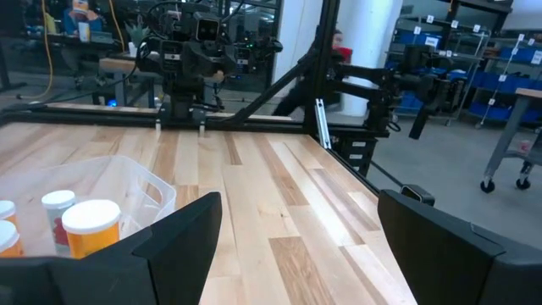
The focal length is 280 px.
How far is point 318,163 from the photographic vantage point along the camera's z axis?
23.47 inches

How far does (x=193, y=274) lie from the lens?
0.262ft

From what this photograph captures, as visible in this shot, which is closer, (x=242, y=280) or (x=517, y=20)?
(x=242, y=280)

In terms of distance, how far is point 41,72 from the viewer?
311.1cm

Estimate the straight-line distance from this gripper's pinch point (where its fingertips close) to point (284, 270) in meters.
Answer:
0.223

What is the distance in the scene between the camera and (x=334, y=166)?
0.592 metres

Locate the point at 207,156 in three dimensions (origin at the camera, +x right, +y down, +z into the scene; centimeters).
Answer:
(-13.3, 0.2, 55.5)

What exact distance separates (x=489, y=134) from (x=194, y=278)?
213.70 inches

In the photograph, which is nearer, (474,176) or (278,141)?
(278,141)

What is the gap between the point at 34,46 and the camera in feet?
9.834

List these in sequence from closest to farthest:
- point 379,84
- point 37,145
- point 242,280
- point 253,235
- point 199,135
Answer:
point 242,280 < point 253,235 < point 37,145 < point 199,135 < point 379,84

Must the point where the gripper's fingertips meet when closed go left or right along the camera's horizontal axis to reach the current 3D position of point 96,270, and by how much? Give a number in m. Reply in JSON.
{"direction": "left", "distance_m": 0.039}

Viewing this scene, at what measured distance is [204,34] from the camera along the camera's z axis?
55.1 cm

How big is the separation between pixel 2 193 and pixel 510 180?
11.212ft

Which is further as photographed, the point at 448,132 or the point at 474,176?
the point at 448,132

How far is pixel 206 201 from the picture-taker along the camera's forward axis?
9.5 cm

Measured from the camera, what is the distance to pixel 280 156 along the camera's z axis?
60.5 centimetres

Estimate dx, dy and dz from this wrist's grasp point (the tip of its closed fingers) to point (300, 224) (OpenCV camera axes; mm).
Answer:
(28, 78, 279)

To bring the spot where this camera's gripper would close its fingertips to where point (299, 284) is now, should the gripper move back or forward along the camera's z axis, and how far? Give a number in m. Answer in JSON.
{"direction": "forward", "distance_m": 0.180}

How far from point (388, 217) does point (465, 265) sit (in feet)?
0.115

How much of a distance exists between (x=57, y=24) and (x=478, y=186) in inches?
169.25

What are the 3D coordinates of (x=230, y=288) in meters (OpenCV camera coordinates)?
(-0.043, 0.133, 0.273)

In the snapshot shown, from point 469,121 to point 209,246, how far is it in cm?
617.5

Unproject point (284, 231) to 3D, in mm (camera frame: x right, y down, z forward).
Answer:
(15, 103, 368)

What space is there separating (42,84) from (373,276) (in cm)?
408.6

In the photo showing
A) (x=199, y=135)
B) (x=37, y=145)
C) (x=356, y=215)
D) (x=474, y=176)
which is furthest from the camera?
(x=474, y=176)

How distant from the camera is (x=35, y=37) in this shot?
2951 millimetres
